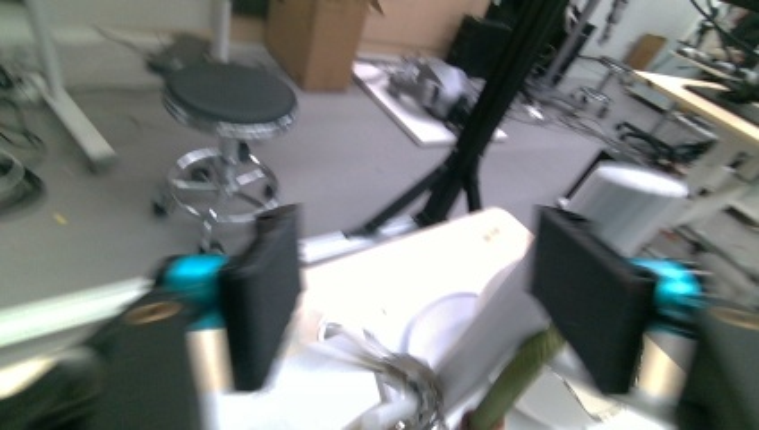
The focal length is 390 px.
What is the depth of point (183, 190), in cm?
116.4
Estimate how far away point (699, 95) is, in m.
1.790
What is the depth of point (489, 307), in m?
0.139
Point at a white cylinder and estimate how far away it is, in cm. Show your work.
Position in the image: (625, 201)
Edges: (593, 170), (661, 225)
Span in pixels = √((661 - 593)² + (225 - 170)²) = 87 px
Physical span ≈ 2.2 cm
Distance from the camera = focal length × physical span / span in pixels = 390 × 2.2 / 87 = 9.9 cm
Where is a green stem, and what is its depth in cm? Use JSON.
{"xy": [520, 377], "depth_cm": 13.1}
